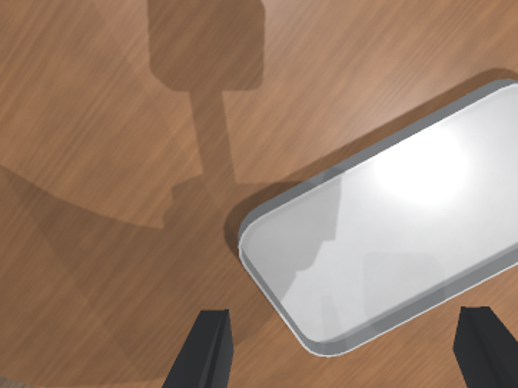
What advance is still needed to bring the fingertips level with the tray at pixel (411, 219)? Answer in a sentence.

To be level with the tray, the gripper must still advance 20.9cm.

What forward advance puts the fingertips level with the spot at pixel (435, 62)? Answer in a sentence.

Only counting the approach direction, the spot at pixel (435, 62) is forward of the fingertip plane by 21.8cm.

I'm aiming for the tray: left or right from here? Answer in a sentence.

To grasp the tray, the jaws have to slide right.

